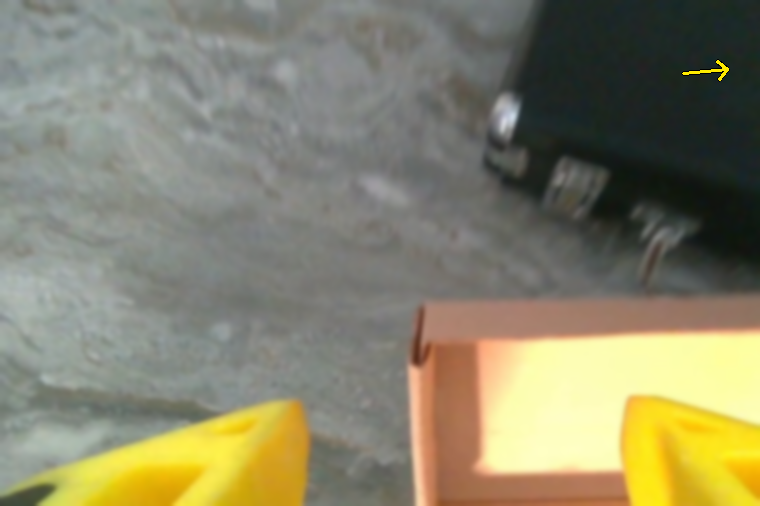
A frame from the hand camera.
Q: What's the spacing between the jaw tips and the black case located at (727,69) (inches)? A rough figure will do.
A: 10
